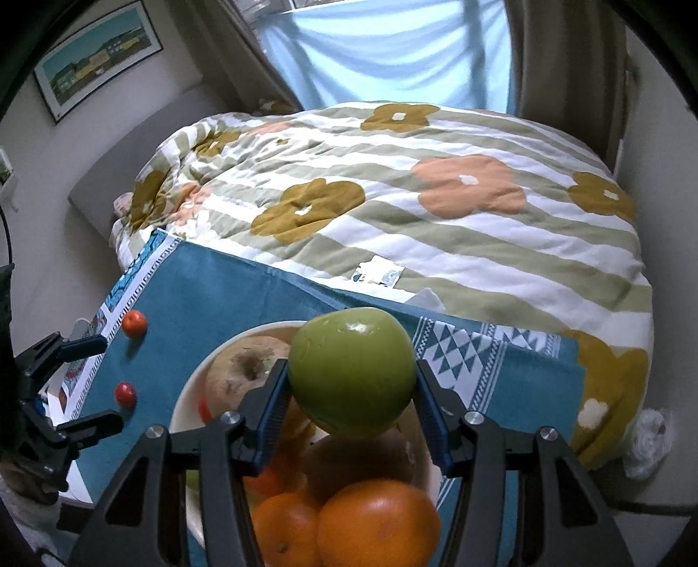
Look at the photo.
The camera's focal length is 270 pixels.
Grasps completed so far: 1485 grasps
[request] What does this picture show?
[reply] A black gripper holds a green apple above a bowl of produce on a blue cloth, with a bed covered in striped, flowered bedding behind it.
[request] nearer the camera? the smooth green apple at (x=351, y=375) or the surface at (x=269, y=322)
Use a full sentence.
[reply] Depth-wise, of the smooth green apple at (x=351, y=375) and the surface at (x=269, y=322), the nearer is the smooth green apple at (x=351, y=375).
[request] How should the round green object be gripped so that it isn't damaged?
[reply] Gently, from both sides
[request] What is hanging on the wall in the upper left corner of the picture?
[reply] A framed picture
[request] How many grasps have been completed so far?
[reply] 1485 grasps
